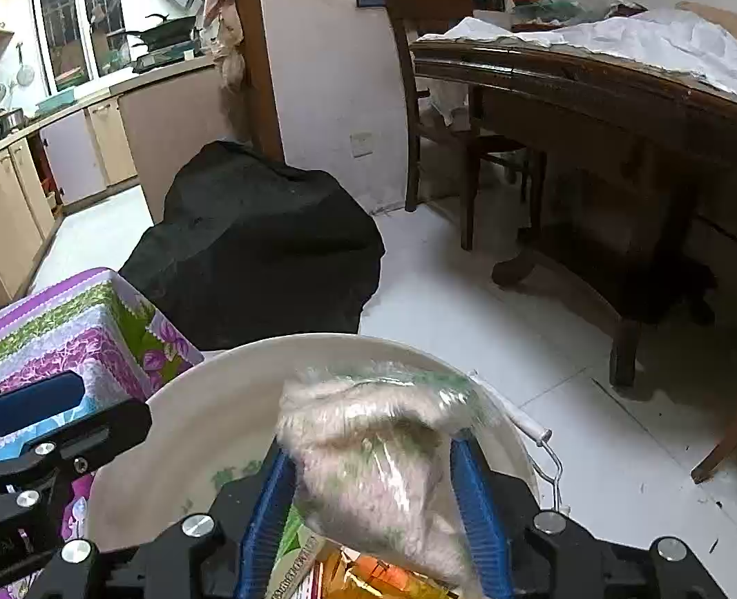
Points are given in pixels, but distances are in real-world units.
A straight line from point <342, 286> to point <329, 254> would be 0.4 ft long.
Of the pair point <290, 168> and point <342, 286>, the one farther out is point <290, 168>.
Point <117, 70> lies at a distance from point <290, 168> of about 8.6 ft.
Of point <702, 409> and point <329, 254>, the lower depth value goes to point <702, 409>.
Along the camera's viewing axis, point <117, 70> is 8.8 ft out.
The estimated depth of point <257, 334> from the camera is 3.7 ft.
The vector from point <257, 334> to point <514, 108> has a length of 2.8 ft.
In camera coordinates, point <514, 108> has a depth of 2.5 ft.
